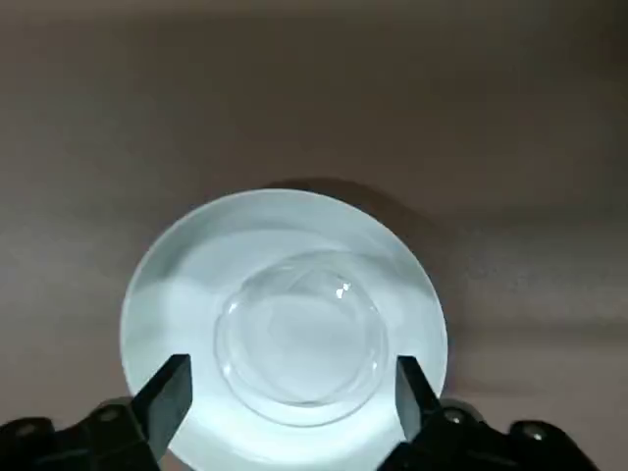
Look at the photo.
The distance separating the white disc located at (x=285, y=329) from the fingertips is 7.5 cm.
